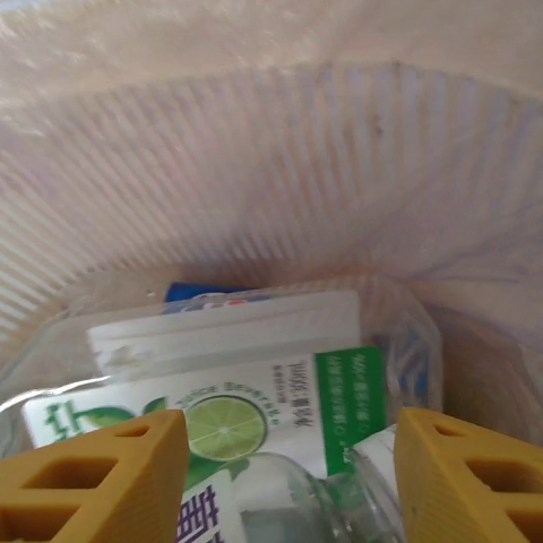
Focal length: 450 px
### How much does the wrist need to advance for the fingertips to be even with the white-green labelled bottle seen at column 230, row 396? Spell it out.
Three centimetres

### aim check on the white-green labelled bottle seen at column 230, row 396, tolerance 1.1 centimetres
No

